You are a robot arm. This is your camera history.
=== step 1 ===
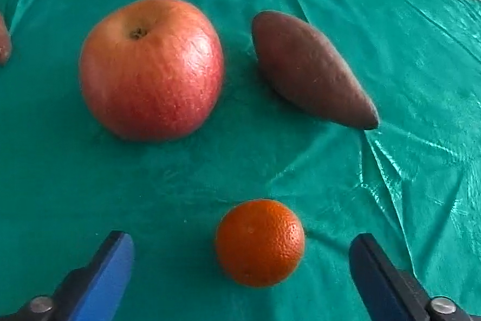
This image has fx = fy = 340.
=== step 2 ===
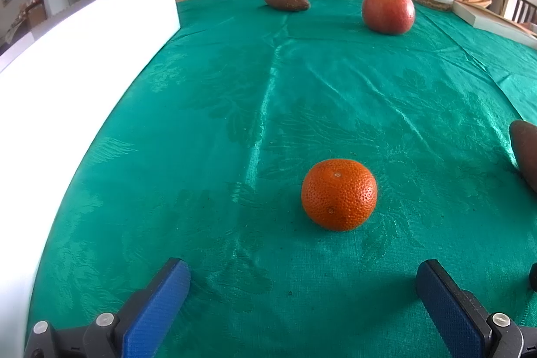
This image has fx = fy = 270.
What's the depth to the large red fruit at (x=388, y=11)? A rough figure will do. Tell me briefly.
The large red fruit at (x=388, y=11) sits about 10 inches away.

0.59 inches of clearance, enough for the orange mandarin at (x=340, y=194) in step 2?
no

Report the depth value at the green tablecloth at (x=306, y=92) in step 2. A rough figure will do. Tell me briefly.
8 inches from the camera.

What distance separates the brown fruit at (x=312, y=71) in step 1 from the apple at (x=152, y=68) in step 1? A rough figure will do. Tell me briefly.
I get 3 inches.

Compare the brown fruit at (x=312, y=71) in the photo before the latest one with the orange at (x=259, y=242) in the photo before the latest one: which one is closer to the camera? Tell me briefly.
Pretty sure it's the orange.

